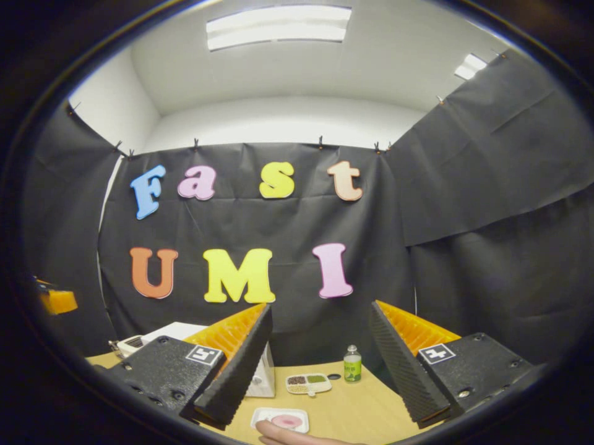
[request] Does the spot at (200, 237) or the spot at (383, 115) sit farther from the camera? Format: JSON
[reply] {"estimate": "spot at (383, 115)"}
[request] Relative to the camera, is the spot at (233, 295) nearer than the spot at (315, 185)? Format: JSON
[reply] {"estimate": true}
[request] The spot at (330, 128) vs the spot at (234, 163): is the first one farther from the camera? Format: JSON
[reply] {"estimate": true}
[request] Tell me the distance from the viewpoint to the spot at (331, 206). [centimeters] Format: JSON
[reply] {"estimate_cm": 99.3}
